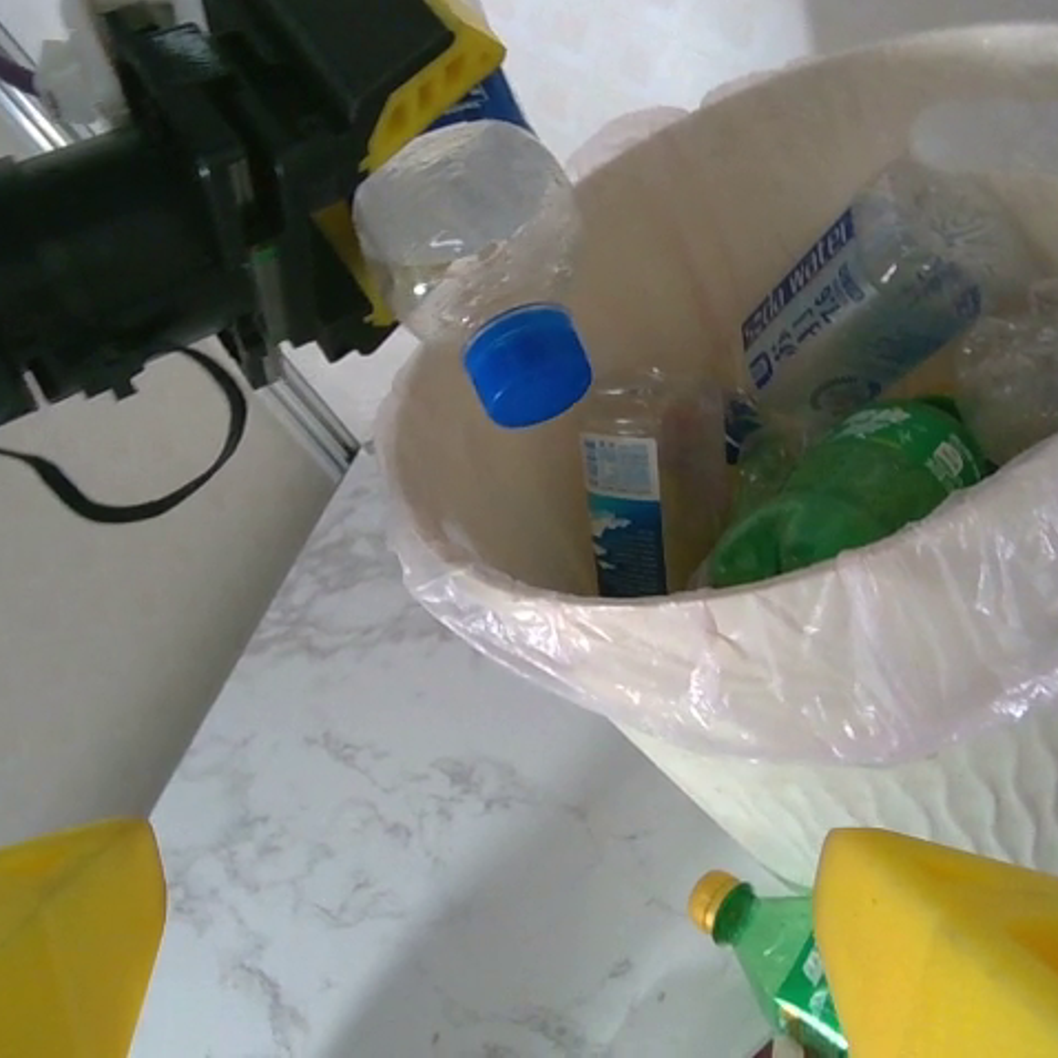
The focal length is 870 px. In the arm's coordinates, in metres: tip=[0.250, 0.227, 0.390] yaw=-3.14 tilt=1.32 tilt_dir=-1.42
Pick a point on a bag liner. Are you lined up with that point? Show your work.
Bag liner: at (1017, 636)
Spot straight below the gripper: below the image
Offset right in the image ≈ 0.070 m
Offset up in the image ≈ 0.079 m
Image right, in the arm's axes = (cos(yaw), sin(yaw)) = (cos(-3.14), sin(-3.14)) = (-1.000, -0.002)
Image up, in the arm's axes = (-sin(yaw), cos(yaw)) = (0.002, -1.000)
Move = offset right · image right + offset up · image up = 0.070 · (-1.000, -0.002) + 0.079 · (0.002, -1.000) = (-0.070, -0.079) m
New position = tip + move = (0.250, 0.227) + (-0.070, -0.079) = (0.180, 0.148) m
Length of the move = √((-0.070)² + (-0.079)²) = 0.106 m
Lined up (within 0.02 m)? 0.106 ≥ 0.02, so no
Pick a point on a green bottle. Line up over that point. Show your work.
Green bottle: at (839, 494)
Spot straight below the gripper: below the image
Offset right in the image ≈ 0.051 m
Offset up in the image ≈ 0.173 m
Image right, in the arm's axes = (cos(yaw), sin(yaw)) = (cos(-3.14), sin(-3.14)) = (-1.000, -0.002)
Image up, in the arm's axes = (-sin(yaw), cos(yaw)) = (0.002, -1.000)
Move = offset right · image right + offset up · image up = 0.051 · (-1.000, -0.002) + 0.173 · (0.002, -1.000) = (-0.051, -0.173) m
New position = tip + move = (0.250, 0.227) + (-0.051, -0.173) = (0.199, 0.054) m
Length of the move = √((-0.051)² + (-0.173)²) = 0.180 m
Lined up to begin with (within 0.02 m)? 0.180 ≥ 0.02, so no
